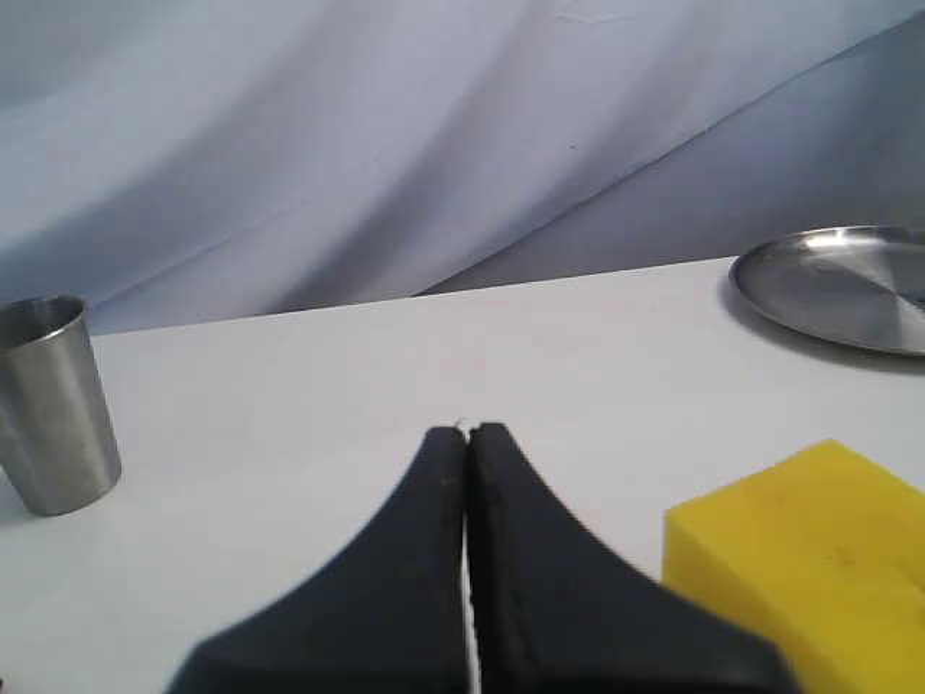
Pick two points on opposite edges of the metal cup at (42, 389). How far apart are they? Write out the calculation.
Actual span ≈ 13.6 cm
Endpoints: (22, 301), (72, 511)
Span in the image = √((72 - 22)² + (511 - 301)²) = 216 px
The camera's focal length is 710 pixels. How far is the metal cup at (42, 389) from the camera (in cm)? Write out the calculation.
Distance = focal length · actual span / span in the image = 710 · 13.6 / 216 = 44.7 cm
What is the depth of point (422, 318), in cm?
64.4
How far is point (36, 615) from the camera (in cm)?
37.9
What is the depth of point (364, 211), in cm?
84.4
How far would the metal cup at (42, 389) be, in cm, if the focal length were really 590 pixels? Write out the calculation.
Distance = focal length · actual span / span in the image = 590 · 13.6 / 216 = 37.1 cm
